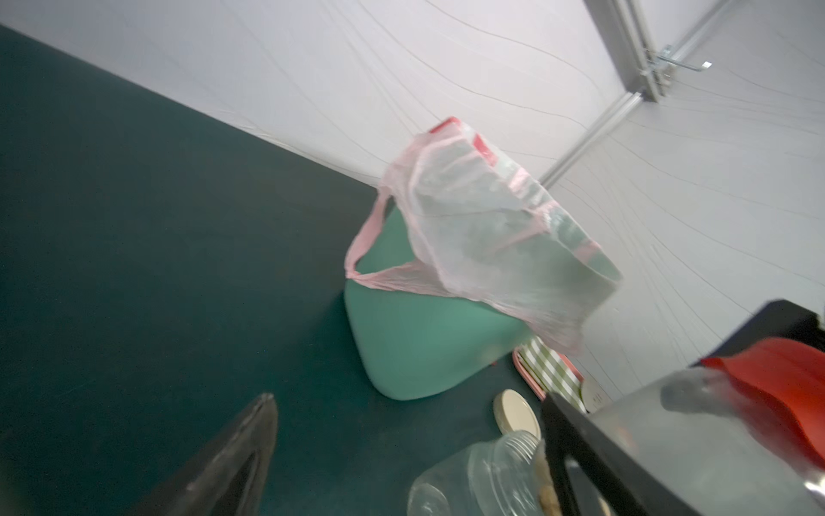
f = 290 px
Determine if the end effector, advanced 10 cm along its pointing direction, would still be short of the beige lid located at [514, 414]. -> yes
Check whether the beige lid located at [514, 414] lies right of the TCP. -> yes
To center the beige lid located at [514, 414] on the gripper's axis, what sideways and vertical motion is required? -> 16.1 cm right, 31.8 cm down
